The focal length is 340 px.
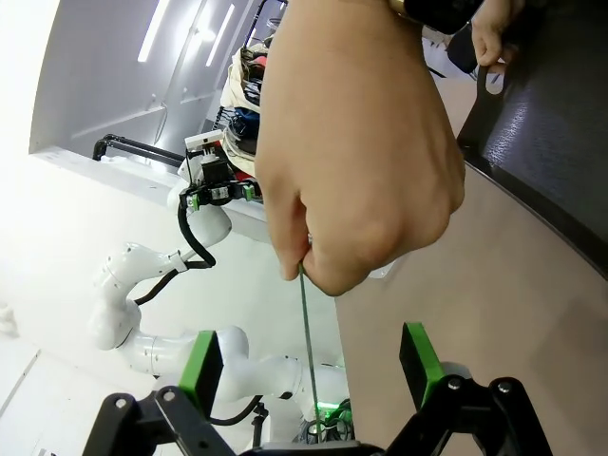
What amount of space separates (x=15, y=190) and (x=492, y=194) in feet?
8.246

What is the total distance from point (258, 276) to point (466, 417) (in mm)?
1894

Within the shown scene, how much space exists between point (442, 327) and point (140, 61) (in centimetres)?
324.5

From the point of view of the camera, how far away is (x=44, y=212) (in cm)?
175.2

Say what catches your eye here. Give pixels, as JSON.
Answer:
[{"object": "PCB", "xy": [307, 332]}]

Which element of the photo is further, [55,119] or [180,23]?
[180,23]

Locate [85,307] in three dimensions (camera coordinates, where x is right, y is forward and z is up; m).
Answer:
(-1.586, 2.086, -0.504)

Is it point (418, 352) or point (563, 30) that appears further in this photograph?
point (563, 30)

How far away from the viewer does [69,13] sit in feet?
4.374

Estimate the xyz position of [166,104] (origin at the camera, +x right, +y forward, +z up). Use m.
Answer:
(-1.720, 3.815, 1.662)

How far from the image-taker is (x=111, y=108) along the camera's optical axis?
2.484 m

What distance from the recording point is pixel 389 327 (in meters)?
0.555

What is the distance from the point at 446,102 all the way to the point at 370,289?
1.348 ft

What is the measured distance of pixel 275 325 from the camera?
6.881 feet

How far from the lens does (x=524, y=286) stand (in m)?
0.305

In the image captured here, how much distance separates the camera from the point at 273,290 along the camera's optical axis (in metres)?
1.990

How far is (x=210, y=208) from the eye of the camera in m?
0.785

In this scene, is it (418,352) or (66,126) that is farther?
(66,126)
